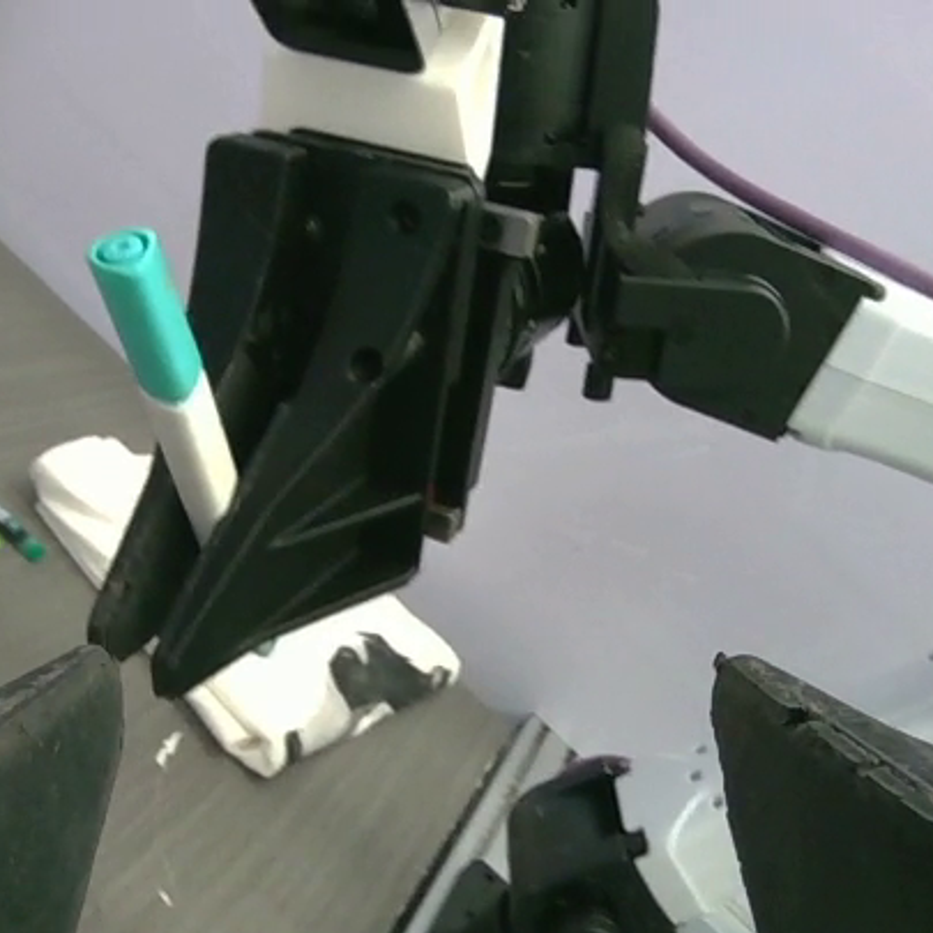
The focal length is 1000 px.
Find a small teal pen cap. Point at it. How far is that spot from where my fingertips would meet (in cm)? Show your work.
Where the fingertips would meet: at (416, 679), depth: about 14.9 cm
Small teal pen cap: at (125, 259), depth: about 16.4 cm
Forward = object depth - fingertip depth = 16.4 - 14.9 = 1.5 cm
Right of the fingertips: about -4.8 cm
Down from the fingertips: about -6.7 cm
Total distance = sqrt(forward^2 + right^2 + down^2) = sqrt(1.5^2 + (-4.8)^2 + (-6.7)^2) = 8.4 cm
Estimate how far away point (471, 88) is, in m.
0.224
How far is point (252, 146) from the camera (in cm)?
22.0
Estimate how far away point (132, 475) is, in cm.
61.6
